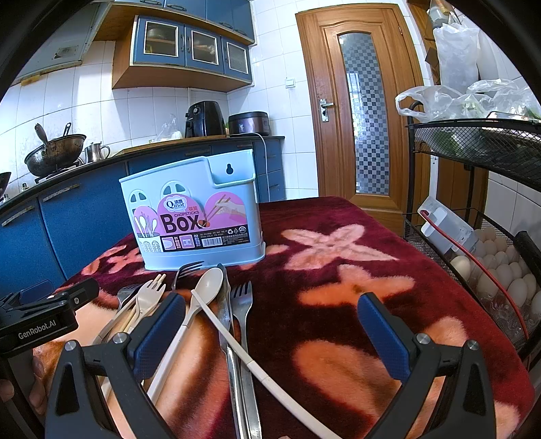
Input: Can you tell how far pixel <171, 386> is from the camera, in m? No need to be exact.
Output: 0.09
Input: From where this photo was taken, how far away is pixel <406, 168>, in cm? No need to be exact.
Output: 121
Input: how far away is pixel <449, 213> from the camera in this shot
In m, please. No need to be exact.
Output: 0.23
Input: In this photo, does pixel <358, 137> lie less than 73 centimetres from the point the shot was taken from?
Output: no
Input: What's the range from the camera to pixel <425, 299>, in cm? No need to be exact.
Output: 14
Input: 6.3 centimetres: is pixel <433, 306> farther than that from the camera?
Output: yes
